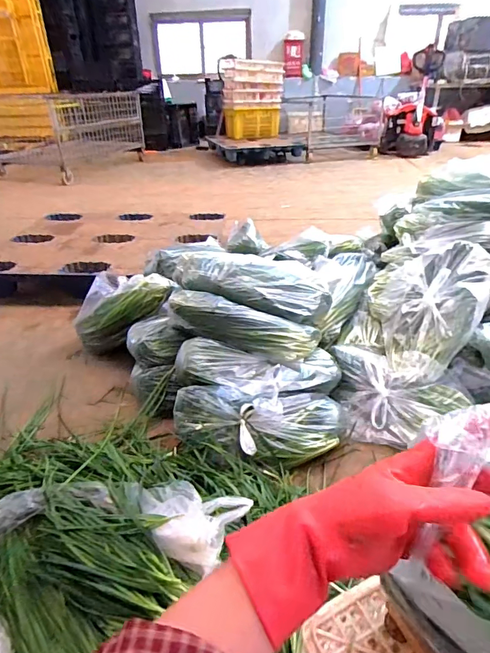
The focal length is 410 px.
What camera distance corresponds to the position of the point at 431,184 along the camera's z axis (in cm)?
155.1

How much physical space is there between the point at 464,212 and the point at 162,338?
1055mm

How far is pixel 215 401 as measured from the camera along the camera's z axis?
1.055m

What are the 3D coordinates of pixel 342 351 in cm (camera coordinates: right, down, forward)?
(29.0, 7.4, 121.3)

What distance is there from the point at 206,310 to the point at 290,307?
0.245 meters

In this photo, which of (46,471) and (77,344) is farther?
(77,344)

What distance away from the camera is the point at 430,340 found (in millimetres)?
1136

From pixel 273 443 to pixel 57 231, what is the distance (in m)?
1.961

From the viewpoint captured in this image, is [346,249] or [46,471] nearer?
[46,471]

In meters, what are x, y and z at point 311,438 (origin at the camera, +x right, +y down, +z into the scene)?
(0.171, 0.288, 1.049)

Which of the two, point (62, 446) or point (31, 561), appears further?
point (62, 446)

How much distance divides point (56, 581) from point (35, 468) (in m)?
0.321

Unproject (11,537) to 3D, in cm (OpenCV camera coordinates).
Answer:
(-47.1, 42.5, 81.7)

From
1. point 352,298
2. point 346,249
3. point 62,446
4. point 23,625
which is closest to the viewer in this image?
point 23,625

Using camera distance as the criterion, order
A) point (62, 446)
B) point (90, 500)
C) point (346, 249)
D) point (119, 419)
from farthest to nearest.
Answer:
point (346, 249) → point (119, 419) → point (62, 446) → point (90, 500)

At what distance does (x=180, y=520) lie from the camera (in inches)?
29.73

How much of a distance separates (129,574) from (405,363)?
864 mm

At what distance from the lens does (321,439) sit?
3.432 ft

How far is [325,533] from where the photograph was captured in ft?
0.900

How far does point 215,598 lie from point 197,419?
31.17 inches

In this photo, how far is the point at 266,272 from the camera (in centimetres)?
127.0

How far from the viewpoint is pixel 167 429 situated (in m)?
1.153

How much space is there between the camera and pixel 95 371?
1.413 meters
